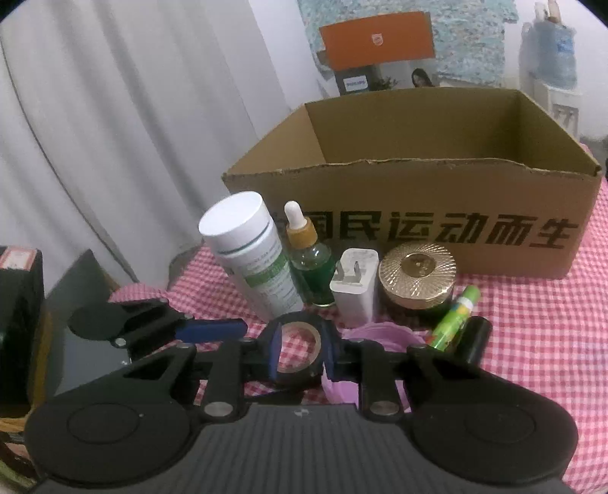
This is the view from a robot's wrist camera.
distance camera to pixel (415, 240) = 0.206 m.
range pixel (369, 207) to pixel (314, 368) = 0.121 m.
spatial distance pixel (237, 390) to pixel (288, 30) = 1.750 m.
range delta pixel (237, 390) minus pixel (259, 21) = -0.942 m.
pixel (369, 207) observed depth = 0.200 m.
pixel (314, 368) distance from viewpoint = 0.186 m.
